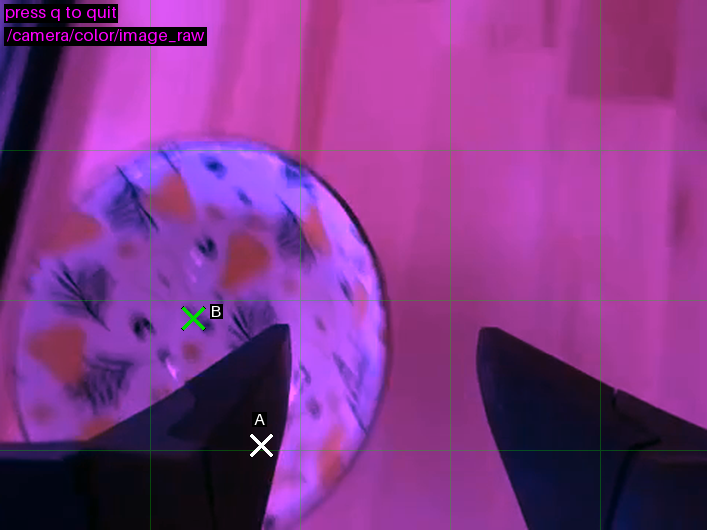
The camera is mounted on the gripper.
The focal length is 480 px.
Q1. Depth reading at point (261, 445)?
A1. Roughly 80 millimeters.

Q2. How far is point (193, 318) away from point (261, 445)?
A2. Roughly 112 millimeters.

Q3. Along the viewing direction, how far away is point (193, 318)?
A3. Roughly 181 millimeters.

